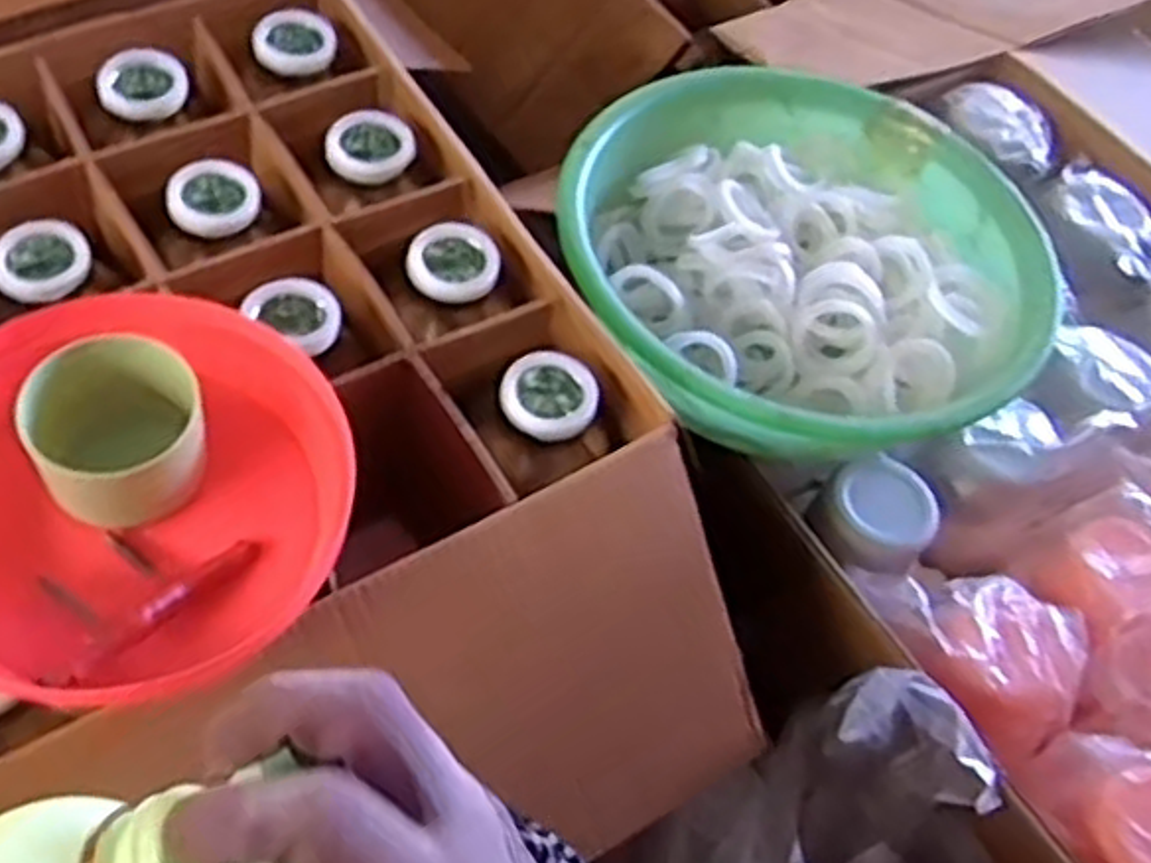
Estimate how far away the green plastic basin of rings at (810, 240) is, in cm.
83.2
